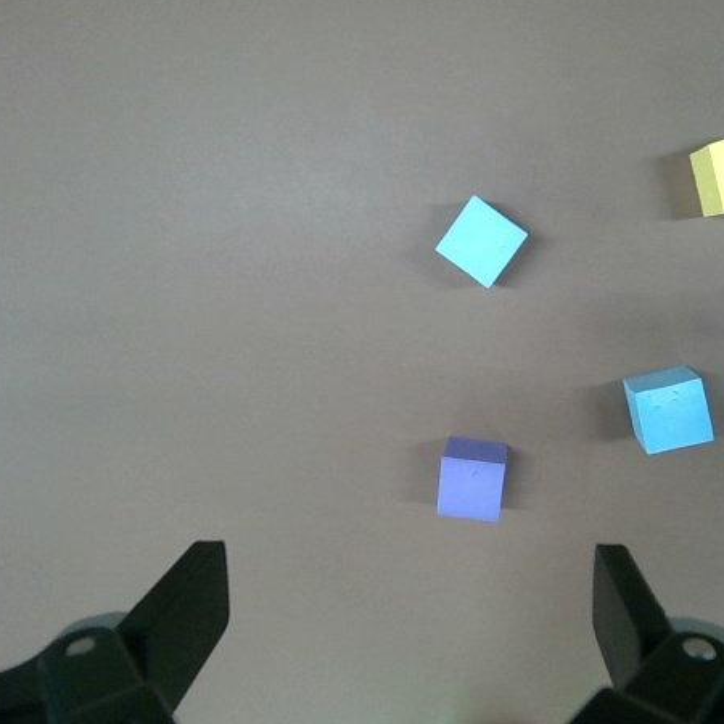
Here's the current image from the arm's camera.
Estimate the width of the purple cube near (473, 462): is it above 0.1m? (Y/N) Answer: N
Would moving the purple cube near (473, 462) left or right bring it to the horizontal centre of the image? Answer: left
